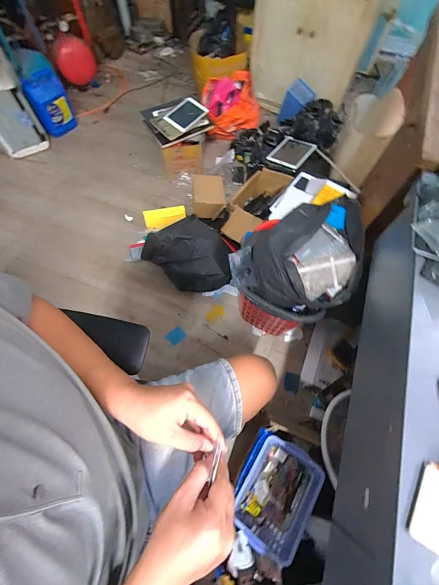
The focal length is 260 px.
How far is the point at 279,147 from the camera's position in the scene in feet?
4.506

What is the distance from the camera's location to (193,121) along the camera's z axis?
1279 millimetres

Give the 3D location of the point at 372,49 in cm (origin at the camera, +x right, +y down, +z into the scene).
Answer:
(106.1, -168.1, 181.2)

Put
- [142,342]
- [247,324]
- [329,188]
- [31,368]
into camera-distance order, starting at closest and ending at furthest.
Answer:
1. [31,368]
2. [142,342]
3. [329,188]
4. [247,324]

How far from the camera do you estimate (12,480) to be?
0.662ft

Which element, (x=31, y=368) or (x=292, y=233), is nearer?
(x=31, y=368)

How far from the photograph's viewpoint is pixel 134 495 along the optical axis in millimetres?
371

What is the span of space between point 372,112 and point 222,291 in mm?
1141

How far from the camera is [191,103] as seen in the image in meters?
1.303

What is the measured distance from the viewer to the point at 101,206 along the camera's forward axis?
53.46 inches

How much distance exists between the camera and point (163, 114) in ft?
4.192

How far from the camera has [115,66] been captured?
6.198 feet

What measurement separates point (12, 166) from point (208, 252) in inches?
51.80

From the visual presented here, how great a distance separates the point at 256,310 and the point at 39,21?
209.0 cm

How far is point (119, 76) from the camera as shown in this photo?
1874 mm

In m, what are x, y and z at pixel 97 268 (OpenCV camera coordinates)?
(-0.565, -0.111, 1.215)

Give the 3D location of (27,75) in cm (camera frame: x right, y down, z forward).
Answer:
(-99.1, -112.0, 135.2)

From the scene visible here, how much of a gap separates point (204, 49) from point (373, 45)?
1158 millimetres

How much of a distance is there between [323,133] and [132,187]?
1.081 meters

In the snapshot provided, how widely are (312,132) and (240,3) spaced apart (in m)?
1.053

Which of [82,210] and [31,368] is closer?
[31,368]

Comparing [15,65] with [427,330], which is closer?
[427,330]

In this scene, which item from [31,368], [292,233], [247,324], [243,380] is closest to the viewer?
[31,368]
